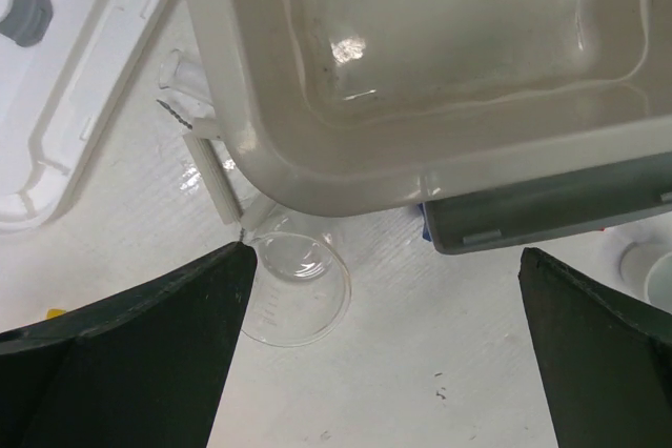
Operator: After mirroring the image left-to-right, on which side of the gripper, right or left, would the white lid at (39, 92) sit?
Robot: right
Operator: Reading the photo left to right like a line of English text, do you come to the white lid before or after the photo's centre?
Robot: before
